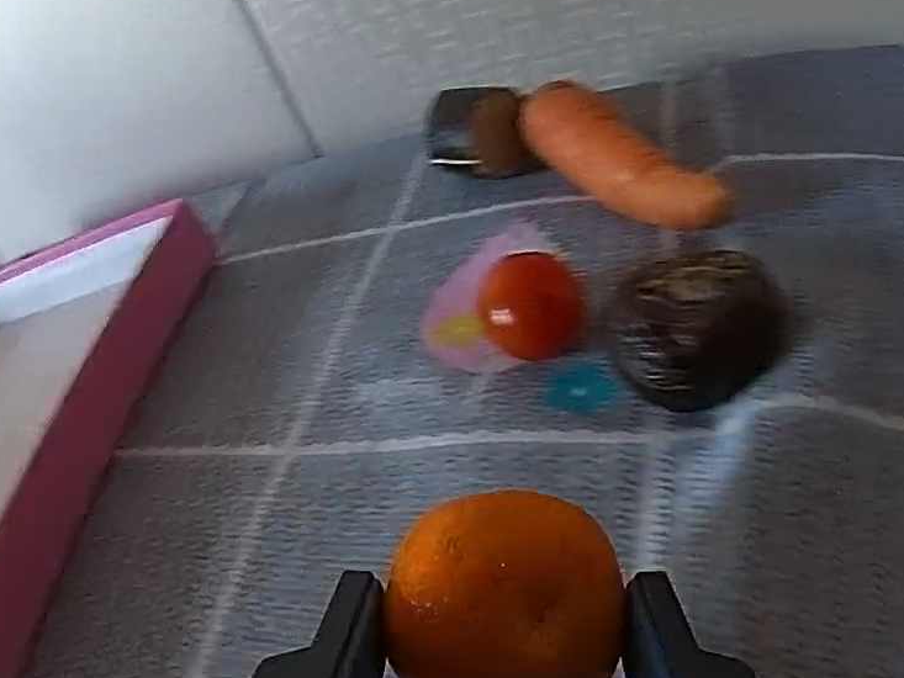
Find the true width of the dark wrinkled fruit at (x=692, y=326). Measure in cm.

It measures about 4.1 centimeters.

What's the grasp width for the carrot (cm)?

Best guess: 2.4 centimeters.

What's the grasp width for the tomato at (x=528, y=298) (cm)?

2.7 centimeters wide.

